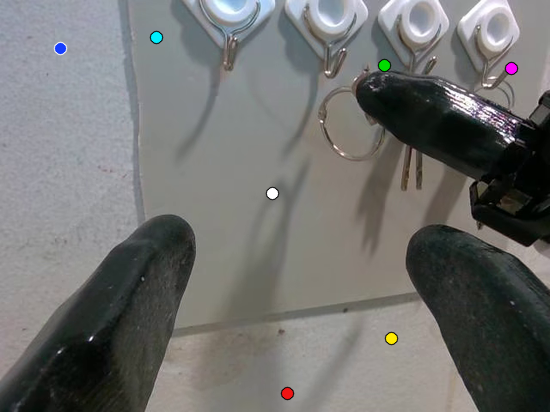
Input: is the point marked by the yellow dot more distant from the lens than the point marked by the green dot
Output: yep
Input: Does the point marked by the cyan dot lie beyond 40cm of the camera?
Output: nope
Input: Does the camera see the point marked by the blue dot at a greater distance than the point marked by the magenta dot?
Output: nope
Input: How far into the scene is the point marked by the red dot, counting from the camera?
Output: Somewhere near 28.1cm.
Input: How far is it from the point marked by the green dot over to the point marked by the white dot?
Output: Estimated: 11.3cm.
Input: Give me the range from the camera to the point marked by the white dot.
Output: It's about 22.9cm away.
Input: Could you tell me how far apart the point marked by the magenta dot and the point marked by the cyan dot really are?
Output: Close to 25.2cm.
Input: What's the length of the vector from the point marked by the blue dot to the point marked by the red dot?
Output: Somewhere around 28.3cm.
